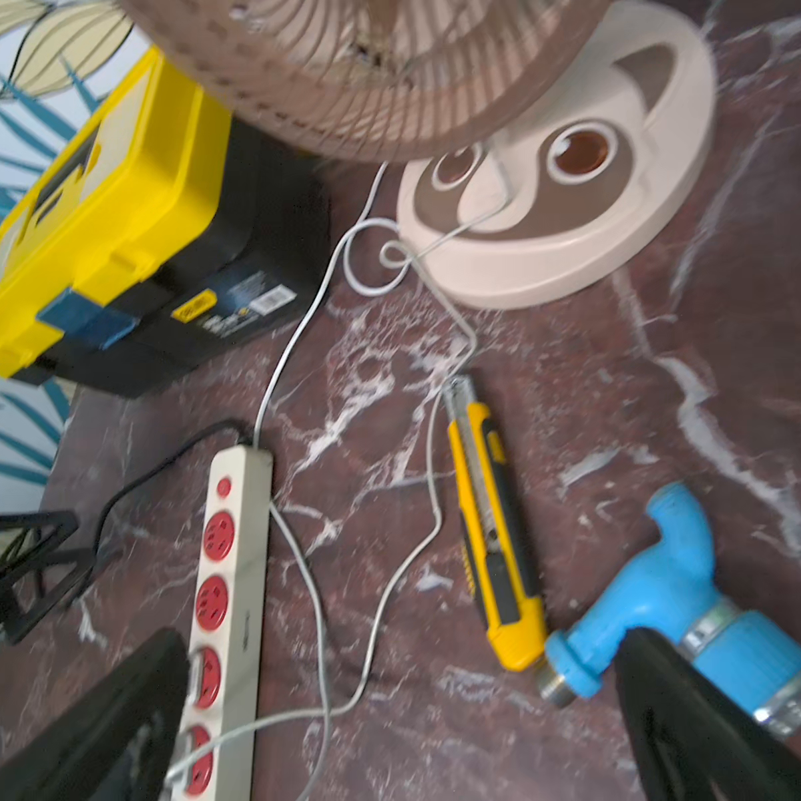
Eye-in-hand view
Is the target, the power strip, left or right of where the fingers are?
Left.

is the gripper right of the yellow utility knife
No.

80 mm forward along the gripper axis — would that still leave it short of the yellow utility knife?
Yes.

